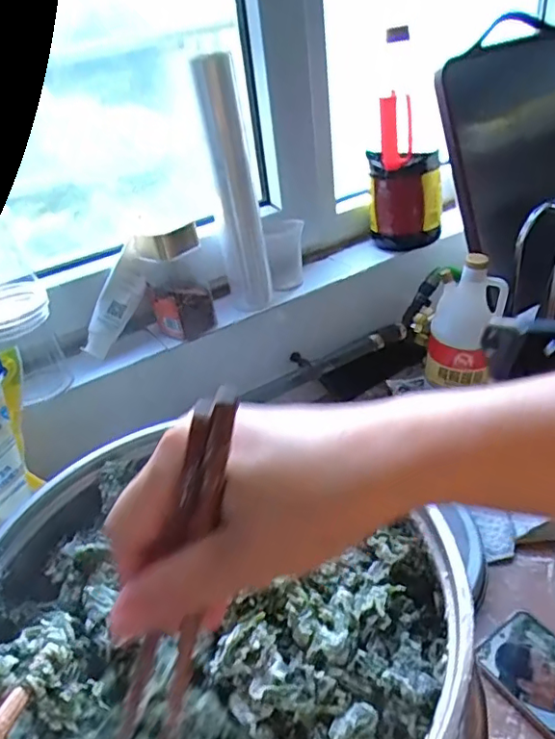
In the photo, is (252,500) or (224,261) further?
(224,261)

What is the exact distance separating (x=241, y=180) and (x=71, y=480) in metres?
0.464

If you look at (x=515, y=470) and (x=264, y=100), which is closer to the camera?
(x=515, y=470)

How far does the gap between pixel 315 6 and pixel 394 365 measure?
506mm

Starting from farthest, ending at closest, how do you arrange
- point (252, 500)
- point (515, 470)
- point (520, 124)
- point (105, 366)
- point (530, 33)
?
point (520, 124) > point (530, 33) > point (105, 366) > point (515, 470) > point (252, 500)

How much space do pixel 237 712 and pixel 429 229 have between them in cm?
72.6

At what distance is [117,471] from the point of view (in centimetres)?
36.5

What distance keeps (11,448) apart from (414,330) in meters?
0.560

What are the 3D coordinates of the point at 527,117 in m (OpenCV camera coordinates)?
(0.391, -0.394, 0.894)

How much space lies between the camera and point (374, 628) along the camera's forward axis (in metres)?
0.285

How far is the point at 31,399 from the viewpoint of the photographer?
2.108 feet

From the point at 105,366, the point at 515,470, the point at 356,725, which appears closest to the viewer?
the point at 515,470

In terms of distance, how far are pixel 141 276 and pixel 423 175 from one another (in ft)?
1.361

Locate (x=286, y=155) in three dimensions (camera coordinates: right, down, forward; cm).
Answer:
(1.3, -29.8, 79.5)

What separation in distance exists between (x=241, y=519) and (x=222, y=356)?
1.805 ft

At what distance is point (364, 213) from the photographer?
865 millimetres

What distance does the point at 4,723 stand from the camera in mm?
179

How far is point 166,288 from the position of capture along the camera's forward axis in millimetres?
714

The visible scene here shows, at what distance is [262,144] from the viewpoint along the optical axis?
78.1cm

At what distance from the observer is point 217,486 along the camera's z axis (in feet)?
0.621

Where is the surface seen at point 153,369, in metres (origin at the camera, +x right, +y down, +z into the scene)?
(-0.155, 0.001, 0.716)

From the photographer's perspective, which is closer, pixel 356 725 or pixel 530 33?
pixel 356 725

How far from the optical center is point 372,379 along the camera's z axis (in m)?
0.887
